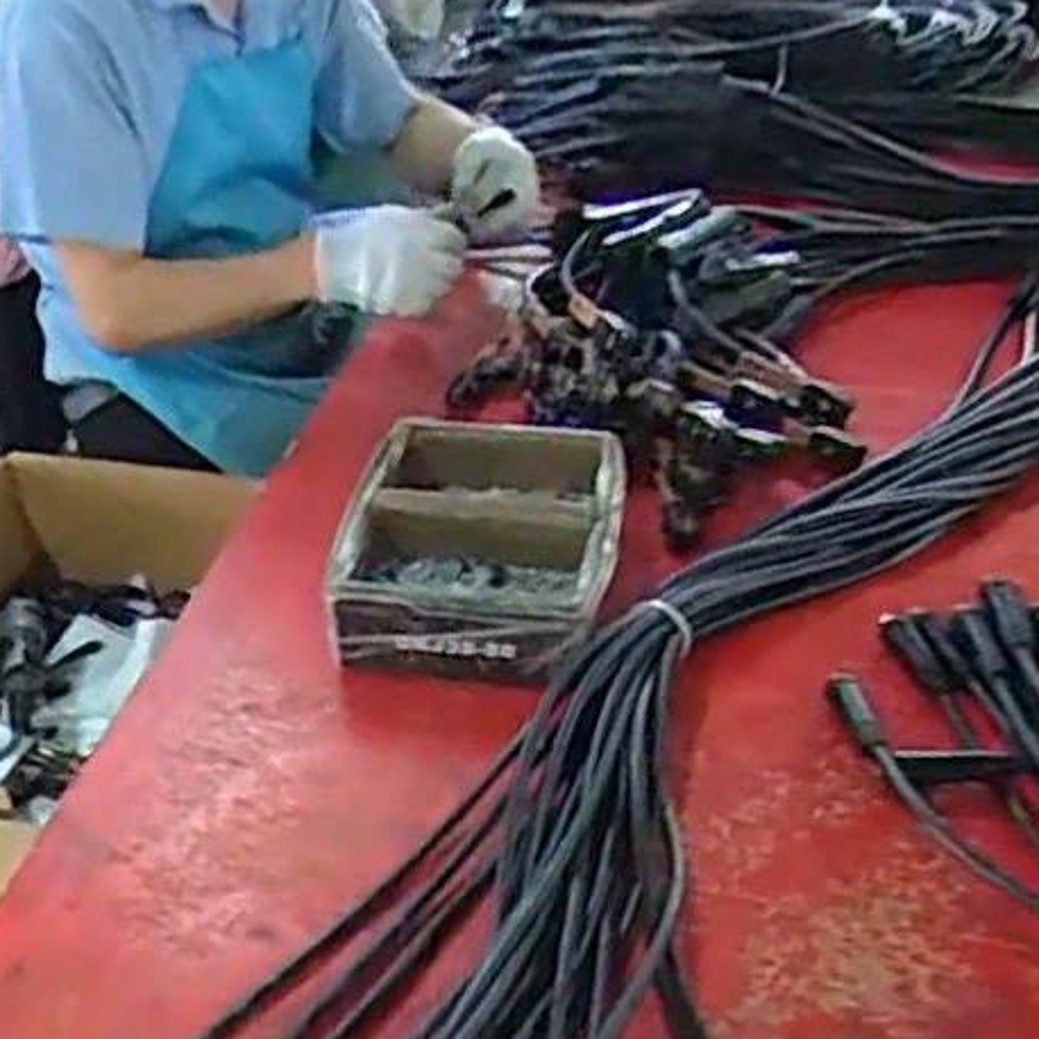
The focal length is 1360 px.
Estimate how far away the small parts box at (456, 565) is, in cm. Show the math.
Opposite edges: (329, 551), (619, 551)
Physical size ≈ 21.6 cm
Size in the image = 619 − 329 = 290 px
Depth = focal length × physical size / size in the image = 1360 × 21.6 / 290 = 101.3 cm
